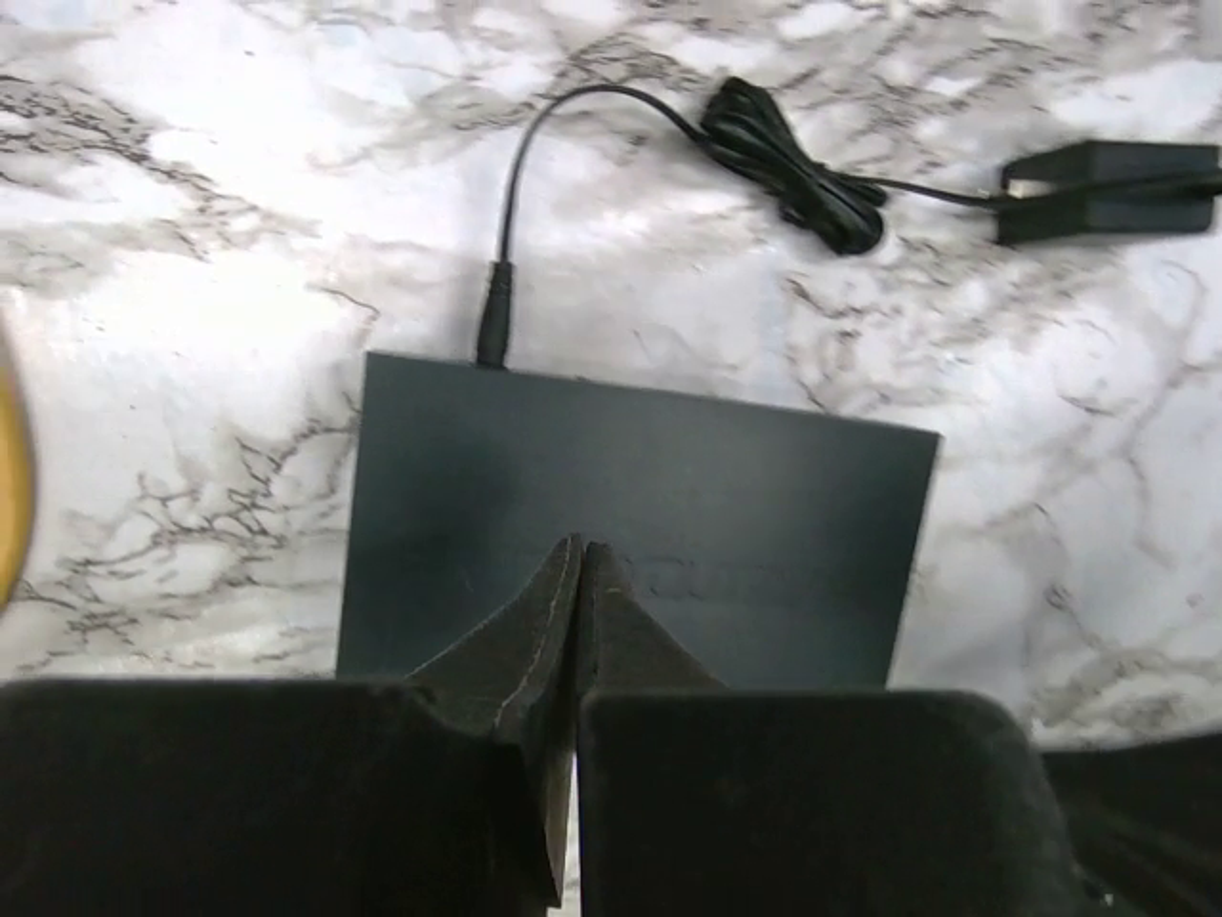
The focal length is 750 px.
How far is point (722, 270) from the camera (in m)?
0.214
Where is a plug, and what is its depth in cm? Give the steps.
Location: (1121, 201)
Edges: (1104, 141), (1110, 239)
Apparent size = sqrt((1110 - 1104)^2 + (239 - 141)^2) = 98 px
True size: about 2.7 cm
Depth = focal length * true size / apparent size = 750 * 2.7 / 98 = 20.7 cm
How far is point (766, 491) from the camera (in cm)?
20.2
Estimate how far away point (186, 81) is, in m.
0.171
